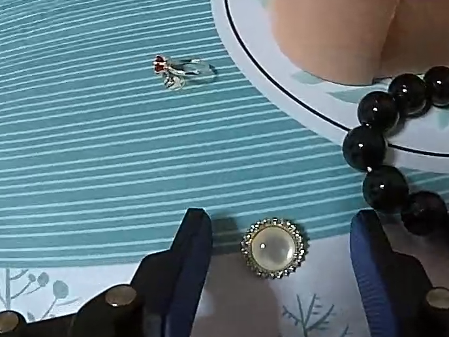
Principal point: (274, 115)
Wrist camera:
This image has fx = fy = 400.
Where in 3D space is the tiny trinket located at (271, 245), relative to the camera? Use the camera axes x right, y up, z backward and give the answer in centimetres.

(-0.1, -4.0, -12.5)

